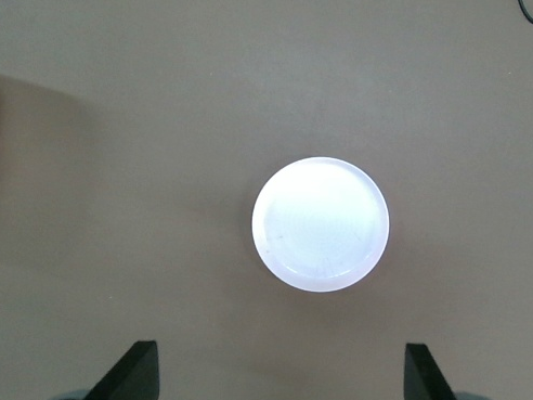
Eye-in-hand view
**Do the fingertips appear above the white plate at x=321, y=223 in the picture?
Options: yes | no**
no

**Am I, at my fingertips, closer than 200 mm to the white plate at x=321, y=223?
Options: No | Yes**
No

